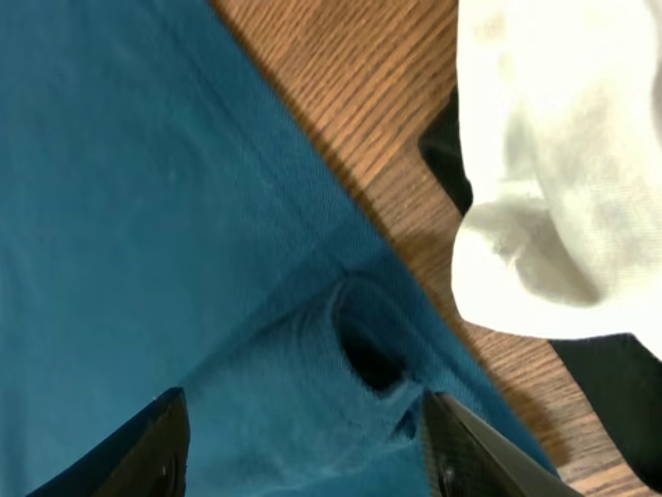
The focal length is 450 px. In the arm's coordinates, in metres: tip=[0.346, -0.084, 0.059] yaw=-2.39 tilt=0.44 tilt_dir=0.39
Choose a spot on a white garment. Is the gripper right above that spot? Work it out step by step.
White garment: at (608, 246)
Going straight down, the gripper lands at: (396, 296)
Offset right in the picture ≈ 0.053 m
Offset up in the picture ≈ 0.036 m
Picture right, in the arm's axes = (cos(yaw), sin(yaw)) = (cos(-2.39), sin(-2.39)) = (-0.731, -0.683)
Picture up, in the arm's axes = (-sin(yaw), cos(yaw)) = (0.683, -0.731)
Move = offset right × picture right + offset up × picture up = 0.053 × (-0.731, -0.683) + 0.036 × (0.683, -0.731) = (-0.014, -0.063) m
Target = tip + move = (0.346, -0.084) + (-0.014, -0.063) = (0.332, -0.147) m
Length of the move = √((-0.014)² + (-0.063)²) = 0.065 m
Lined up (within 0.02 m)? 0.065 ≥ 0.02, so no
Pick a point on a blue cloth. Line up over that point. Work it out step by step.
Blue cloth: at (120, 221)
Going straight down, the gripper lands at: (396, 296)
Offset right in the picture ≈ -0.129 m
Offset up in the picture ≈ 0.014 m
Picture right, in the arm's axes = (cos(yaw), sin(yaw)) = (cos(-2.39), sin(-2.39)) = (-0.731, -0.683)
Picture up, in the arm's axes = (-sin(yaw), cos(yaw)) = (0.683, -0.731)
Move = offset right × picture right + offset up × picture up = -0.129 × (-0.731, -0.683) + 0.014 × (0.683, -0.731) = (0.104, 0.078) m
Target = tip + move = (0.346, -0.084) + (0.104, 0.078) = (0.450, -0.006) m
Length of the move = √(0.104² + 0.078²) = 0.130 m
Lined up before moving (within 0.02 m)? 0.130 ≥ 0.02, so no
